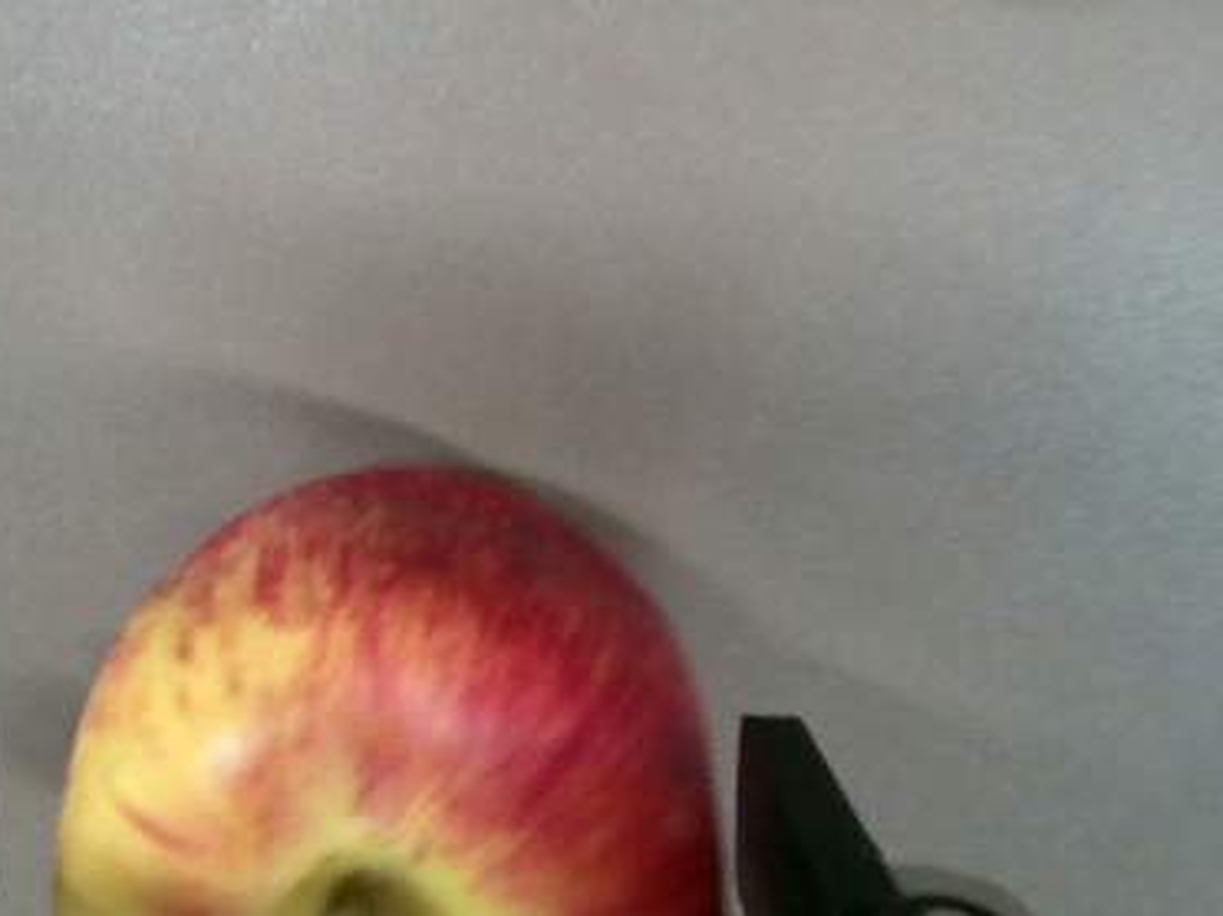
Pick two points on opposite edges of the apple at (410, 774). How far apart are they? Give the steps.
Physical size ~ 6.2 cm
Edge pixels: (70, 774), (710, 774)
Size in pixels = 710 - 70 = 640 px
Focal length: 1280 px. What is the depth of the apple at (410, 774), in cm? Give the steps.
Distance from the camera = focal length * physical size / size in pixels = 1280 * 6.2 / 640 = 12.4 cm
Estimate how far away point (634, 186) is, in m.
0.169
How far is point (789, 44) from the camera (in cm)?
16.6
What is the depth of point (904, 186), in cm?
16.7
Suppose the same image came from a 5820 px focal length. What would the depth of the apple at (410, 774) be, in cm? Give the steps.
Distance from the camera = focal length * physical size / size in pixels = 5820 * 6.2 / 640 = 56.4 cm
